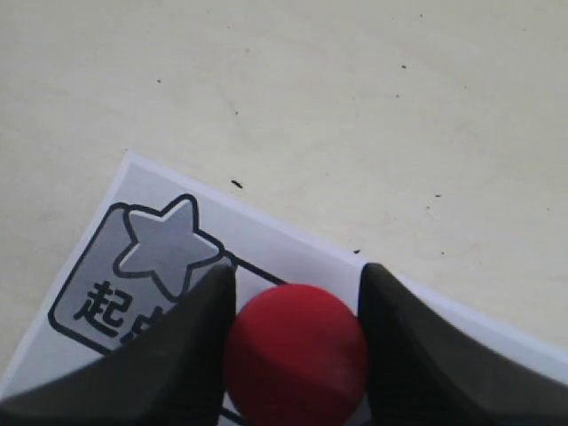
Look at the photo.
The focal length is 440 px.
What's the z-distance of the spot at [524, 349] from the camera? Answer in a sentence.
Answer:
That's 15.2 centimeters.
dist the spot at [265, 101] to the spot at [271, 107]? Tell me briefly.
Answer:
roughly 0.3 centimeters
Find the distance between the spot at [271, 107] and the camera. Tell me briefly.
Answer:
17.6 centimeters or so.
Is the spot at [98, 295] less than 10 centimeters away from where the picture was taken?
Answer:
no
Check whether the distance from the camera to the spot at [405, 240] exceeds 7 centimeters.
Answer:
yes
